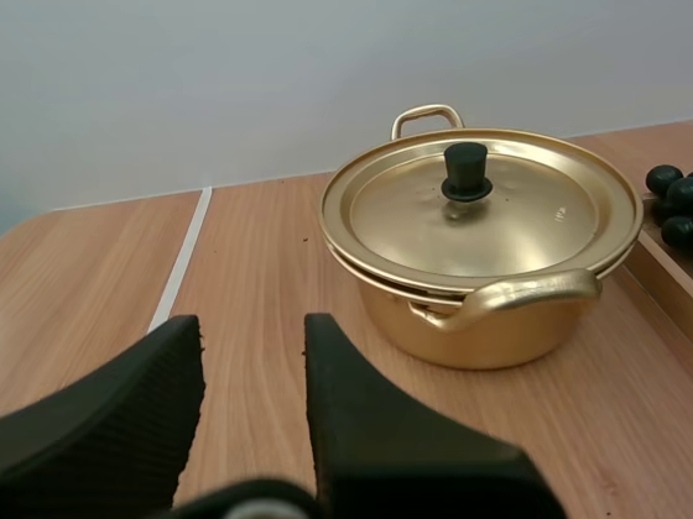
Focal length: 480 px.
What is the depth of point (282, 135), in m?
0.476
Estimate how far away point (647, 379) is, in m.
0.241
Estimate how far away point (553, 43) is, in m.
0.423
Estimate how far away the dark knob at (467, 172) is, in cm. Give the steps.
True size: about 3.3 cm
Edge pixels: (467, 142), (467, 202)
Size in pixels = 202 - 142 = 60 px
Depth = focal length * true size / size in pixels = 480 * 3.3 / 60 = 26.4 cm
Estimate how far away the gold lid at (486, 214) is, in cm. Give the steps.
True size: about 16.9 cm
Edge pixels: (339, 171), (622, 254)
Size in pixels = sqrt((622 - 339)^2 + (254 - 171)^2) = 295 px
Depth = focal length * true size / size in pixels = 480 * 16.9 / 295 = 27.5 cm
